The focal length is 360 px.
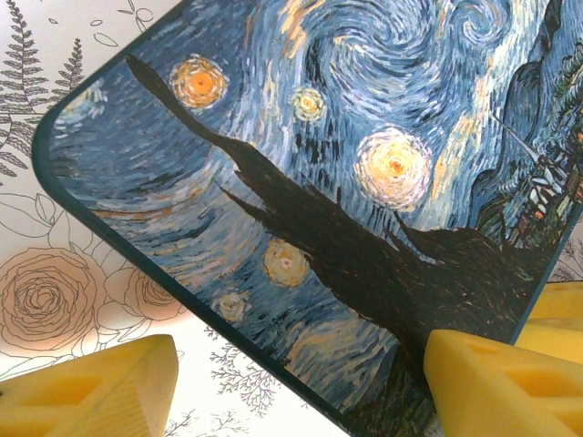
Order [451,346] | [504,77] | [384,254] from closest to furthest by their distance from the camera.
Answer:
[451,346] < [384,254] < [504,77]

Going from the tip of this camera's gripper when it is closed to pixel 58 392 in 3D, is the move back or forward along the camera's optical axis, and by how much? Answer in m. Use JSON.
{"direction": "back", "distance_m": 0.023}

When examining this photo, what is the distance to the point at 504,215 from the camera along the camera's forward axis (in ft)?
0.375

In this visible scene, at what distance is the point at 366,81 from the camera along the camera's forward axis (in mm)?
108

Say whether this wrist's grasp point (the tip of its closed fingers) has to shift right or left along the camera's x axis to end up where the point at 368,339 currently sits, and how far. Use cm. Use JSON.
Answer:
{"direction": "right", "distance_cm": 1.8}

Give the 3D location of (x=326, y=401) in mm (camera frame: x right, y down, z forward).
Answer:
(8, 48, 93)

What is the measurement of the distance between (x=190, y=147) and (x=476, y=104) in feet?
0.307

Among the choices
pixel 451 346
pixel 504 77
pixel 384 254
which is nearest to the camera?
pixel 451 346

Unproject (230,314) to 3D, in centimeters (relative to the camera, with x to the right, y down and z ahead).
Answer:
(-1.6, 2.4, 9.0)

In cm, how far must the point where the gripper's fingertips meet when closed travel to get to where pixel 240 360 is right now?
6.7

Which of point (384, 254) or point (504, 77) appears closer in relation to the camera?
point (384, 254)

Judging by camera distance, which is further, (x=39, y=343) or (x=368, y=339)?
(x=39, y=343)

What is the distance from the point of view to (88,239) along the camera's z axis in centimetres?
13.9

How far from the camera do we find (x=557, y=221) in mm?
119

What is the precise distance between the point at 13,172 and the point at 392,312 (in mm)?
147

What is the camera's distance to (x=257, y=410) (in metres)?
0.149

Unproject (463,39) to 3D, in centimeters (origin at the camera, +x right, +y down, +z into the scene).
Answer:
(5.7, -6.0, 11.8)

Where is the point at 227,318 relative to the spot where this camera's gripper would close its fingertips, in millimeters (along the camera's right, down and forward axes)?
(-19, -9, -4)

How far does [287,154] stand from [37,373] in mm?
75

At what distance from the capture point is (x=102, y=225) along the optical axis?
0.274 ft

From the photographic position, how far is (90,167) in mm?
83

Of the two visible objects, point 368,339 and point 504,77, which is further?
point 504,77

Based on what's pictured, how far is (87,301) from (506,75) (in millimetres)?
175

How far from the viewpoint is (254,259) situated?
0.092 m

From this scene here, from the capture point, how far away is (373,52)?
0.109 m

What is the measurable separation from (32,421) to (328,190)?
0.259 ft
